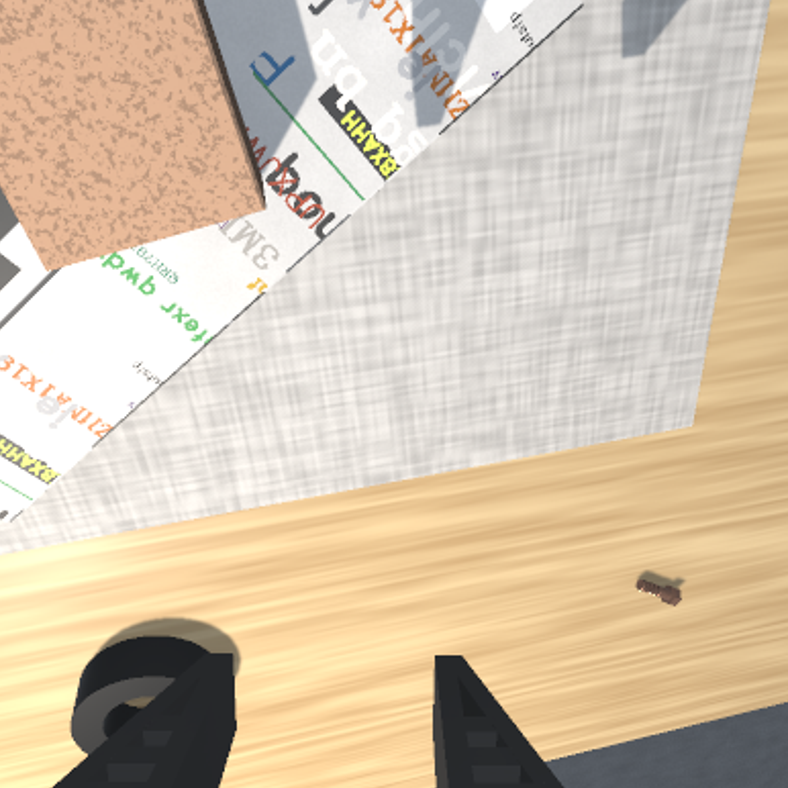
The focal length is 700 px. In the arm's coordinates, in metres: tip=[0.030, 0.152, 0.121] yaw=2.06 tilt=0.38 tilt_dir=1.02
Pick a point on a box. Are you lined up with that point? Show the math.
Box: pixel (64, 31)
Going straight down, the gripper lands at: (289, 368)
Offset right in the image ≈ -0.036 m
Offset up in the image ≈ 0.095 m
Image right, in the arm's axes = (cos(yaw), sin(yaw)) = (cos(2.06), sin(2.06)) = (-0.470, 0.883)
Image up, in the arm's axes = (-sin(yaw), cos(yaw)) = (-0.883, -0.470)
Move = offset right × image right + offset up × image up = -0.036 × (-0.470, 0.883) + 0.095 × (-0.883, -0.470) = (-0.067, -0.076) m
Target = tip + move = (0.030, 0.152) + (-0.067, -0.076) = (-0.037, 0.076) m
Length of the move = √((-0.067)² + (-0.076)²) = 0.101 m
Lined up (within 0.02 m)? 0.101 ≥ 0.02, so no
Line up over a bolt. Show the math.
Bolt: pixel (658, 591)
Going straight down, the gripper lands at: (289, 368)
Offset right in the image ≈ 0.153 m
Offset up in the image ≈ -0.124 m
Image right, in the arm's axes = (cos(yaw), sin(yaw)) = (cos(2.06), sin(2.06)) = (-0.470, 0.883)
Image up, in the arm's axes = (-sin(yaw), cos(yaw)) = (-0.883, -0.470)
Move = offset right × image right + offset up × image up = 0.153 × (-0.470, 0.883) + (-0.124) × (-0.883, -0.470) = (0.038, 0.193) m
Target = tip + move = (0.030, 0.152) + (0.038, 0.193) = (0.068, 0.345) m
Length of the move = √(0.038² + 0.193²) = 0.197 m
Lined up before moving (within 0.02 m)? 0.197 ≥ 0.02, so no
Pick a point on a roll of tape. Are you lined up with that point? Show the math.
Roll of tape: pixel (125, 680)
Going straight down, the gripper lands at: (289, 368)
Offset right in the image ≈ -0.067 m
Offset up in the image ≈ -0.111 m
Image right, in the arm's axes = (cos(yaw), sin(yaw)) = (cos(2.06), sin(2.06)) = (-0.470, 0.883)
Image up, in the arm's axes = (-sin(yaw), cos(yaw)) = (-0.883, -0.470)
Move = offset right × image right + offset up × image up = -0.067 × (-0.470, 0.883) + (-0.111) × (-0.883, -0.470) = (0.130, -0.007) m
Target = tip + move = (0.030, 0.152) + (0.130, -0.007) = (0.160, 0.145) m
Length of the move = √(0.130² + (-0.007)²) = 0.130 m
Lined up (within 0.02 m)? 0.130 ≥ 0.02, so no
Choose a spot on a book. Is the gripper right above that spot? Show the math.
Book: pixel (329, 92)
Going straight down, the gripper lands at: (289, 368)
Offset right in the image ≈ 0.015 m
Offset up in the image ≈ 0.081 m
Image right, in the arm's axes = (cos(yaw), sin(yaw)) = (cos(2.06), sin(2.06)) = (-0.470, 0.883)
Image up, in the arm's axes = (-sin(yaw), cos(yaw)) = (-0.883, -0.470)
Move = offset right × image right + offset up × image up = 0.015 × (-0.470, 0.883) + 0.081 × (-0.883, -0.470) = (-0.079, -0.025) m
Target = tip + move = (0.030, 0.152) + (-0.079, -0.025) = (-0.049, 0.127) m
Length of the move = √((-0.079)² + (-0.025)²) = 0.083 m
Lined up (within 0.02 m)? 0.083 ≥ 0.02, so no
